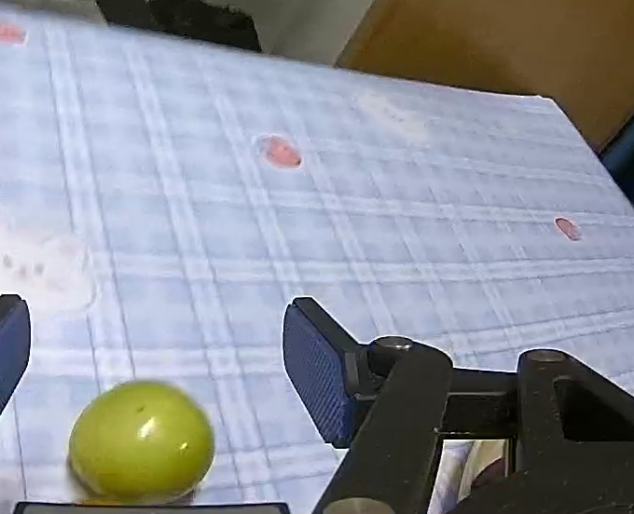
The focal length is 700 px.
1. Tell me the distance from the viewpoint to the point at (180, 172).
Maybe 33.3 centimeters.
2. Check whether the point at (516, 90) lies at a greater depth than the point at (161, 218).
yes
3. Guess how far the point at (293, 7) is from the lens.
The camera is 121.8 centimeters from the point at (293, 7).
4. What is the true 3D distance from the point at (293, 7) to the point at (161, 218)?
About 101.0 centimeters apart.
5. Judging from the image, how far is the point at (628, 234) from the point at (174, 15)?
86.1 centimeters or so.
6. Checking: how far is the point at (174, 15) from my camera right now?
It's about 112.6 centimeters away.
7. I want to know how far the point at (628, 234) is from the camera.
Roughly 56.9 centimeters.
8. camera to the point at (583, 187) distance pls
Looks like 57.6 centimeters.
